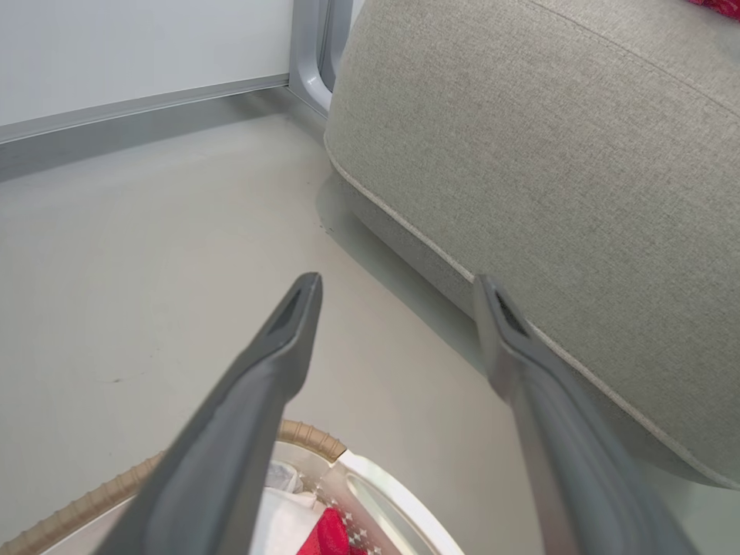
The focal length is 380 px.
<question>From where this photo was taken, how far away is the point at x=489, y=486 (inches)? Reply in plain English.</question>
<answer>That's 14.1 inches.</answer>
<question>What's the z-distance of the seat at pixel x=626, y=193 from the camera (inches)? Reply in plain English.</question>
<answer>I'd say 9.3 inches.</answer>
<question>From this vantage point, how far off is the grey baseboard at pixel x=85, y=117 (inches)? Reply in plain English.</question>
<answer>The grey baseboard at pixel x=85, y=117 sits about 17.3 inches away.</answer>
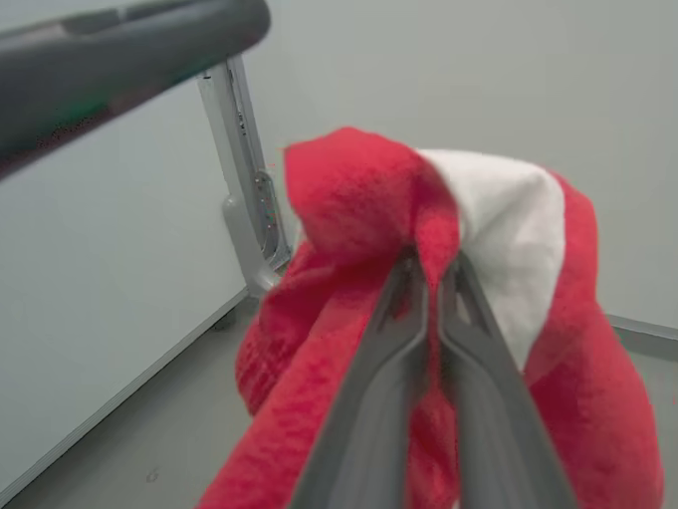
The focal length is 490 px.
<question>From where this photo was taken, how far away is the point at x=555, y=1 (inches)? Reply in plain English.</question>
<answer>That's 20.0 inches.</answer>
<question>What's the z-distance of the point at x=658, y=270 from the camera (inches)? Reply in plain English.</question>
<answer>I'd say 23.9 inches.</answer>
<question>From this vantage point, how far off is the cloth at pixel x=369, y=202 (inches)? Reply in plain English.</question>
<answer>The cloth at pixel x=369, y=202 sits about 4.1 inches away.</answer>
